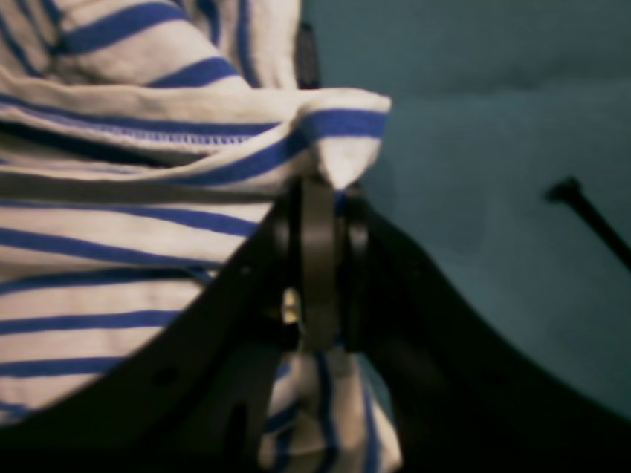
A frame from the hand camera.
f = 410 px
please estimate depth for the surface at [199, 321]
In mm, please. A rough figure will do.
72 millimeters
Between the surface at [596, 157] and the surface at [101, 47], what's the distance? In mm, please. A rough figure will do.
146 millimeters
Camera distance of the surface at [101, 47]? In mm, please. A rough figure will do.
118 millimeters
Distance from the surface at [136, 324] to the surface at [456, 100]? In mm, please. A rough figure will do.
122 millimeters
